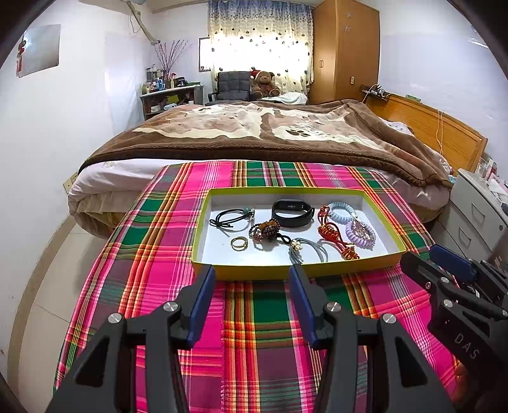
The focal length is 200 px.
### Width of the black wristband at (286, 204) please.
0.07 metres

### What distance is the pink-green plaid cloth from the camera at?
0.15 metres

### Using depth, how far is the tray at (246, 267) from the pink-green plaid cloth at (251, 360)?
0.10 metres

